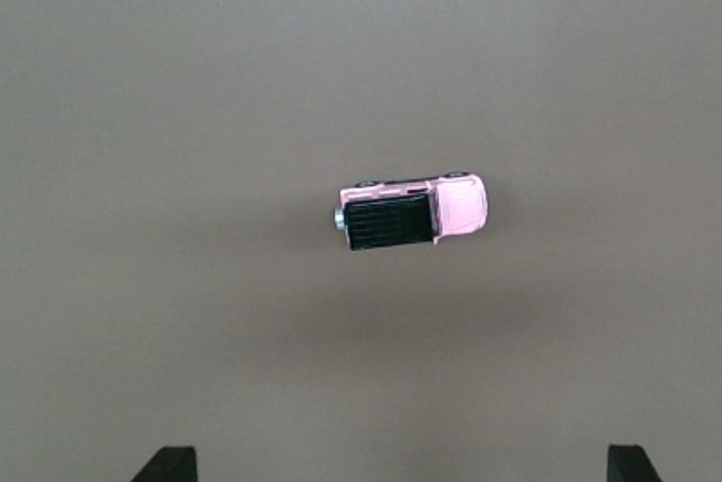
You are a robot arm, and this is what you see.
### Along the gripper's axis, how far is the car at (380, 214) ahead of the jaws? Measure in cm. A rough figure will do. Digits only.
42

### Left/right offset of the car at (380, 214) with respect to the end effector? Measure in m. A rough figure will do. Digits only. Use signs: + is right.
-0.05

